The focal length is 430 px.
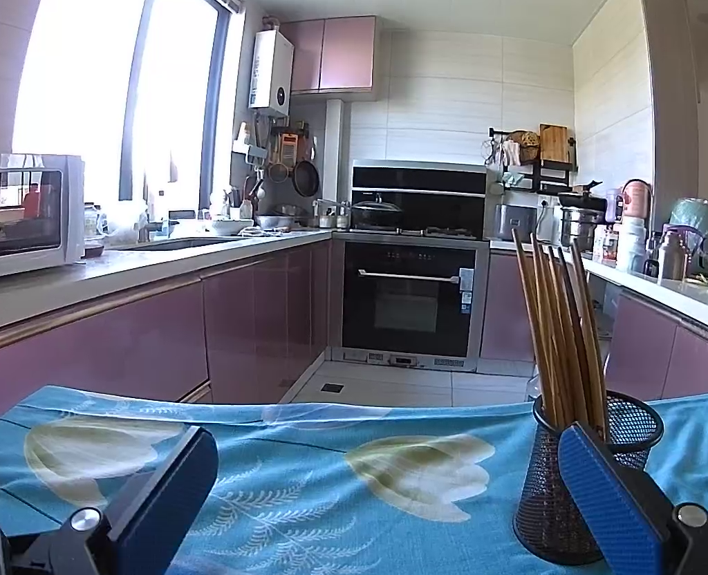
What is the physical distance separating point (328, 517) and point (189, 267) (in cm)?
93.7

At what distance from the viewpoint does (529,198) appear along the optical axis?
270.8cm

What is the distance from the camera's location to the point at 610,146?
1957mm

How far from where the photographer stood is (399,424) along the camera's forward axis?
1.293 ft

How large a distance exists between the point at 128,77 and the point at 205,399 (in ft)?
4.72

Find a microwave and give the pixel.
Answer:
[23, 217]

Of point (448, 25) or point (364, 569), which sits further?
point (448, 25)

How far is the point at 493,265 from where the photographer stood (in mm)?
2312

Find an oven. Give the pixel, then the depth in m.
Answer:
(415,303), 2.461 m

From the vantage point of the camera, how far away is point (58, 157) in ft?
2.38

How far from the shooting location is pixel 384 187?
281.7 centimetres

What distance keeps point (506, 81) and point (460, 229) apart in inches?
45.67

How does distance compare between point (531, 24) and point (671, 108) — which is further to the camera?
point (531, 24)

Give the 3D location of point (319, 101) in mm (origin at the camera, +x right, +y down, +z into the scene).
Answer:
(-269, -1344, 2877)

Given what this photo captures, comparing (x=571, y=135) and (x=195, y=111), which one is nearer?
(x=195, y=111)

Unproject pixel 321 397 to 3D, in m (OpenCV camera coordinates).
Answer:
(-0.167, 0.553, 2.108)

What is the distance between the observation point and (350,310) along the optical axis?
254.9 cm

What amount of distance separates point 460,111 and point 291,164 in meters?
1.24

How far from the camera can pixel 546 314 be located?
277 mm
